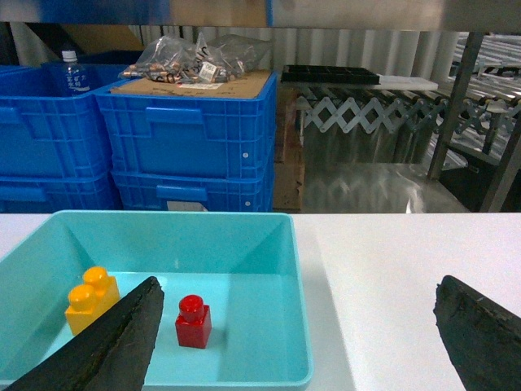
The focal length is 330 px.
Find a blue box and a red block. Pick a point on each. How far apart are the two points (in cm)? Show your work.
Blue box: at (236, 260), depth ≈ 46.6 cm
Red block: at (194, 321), depth ≈ 35.1 cm
Offset across the image ≈ 5.8 cm
Depth offset = 46.6 − 35.1 = 11.5 cm
Straight-line distance = √(offset across the image² + depth offset²) = √(5.8² + 11.5²) = 12.9 cm
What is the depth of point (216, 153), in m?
0.634
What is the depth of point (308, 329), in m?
0.266
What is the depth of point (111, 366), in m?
0.070
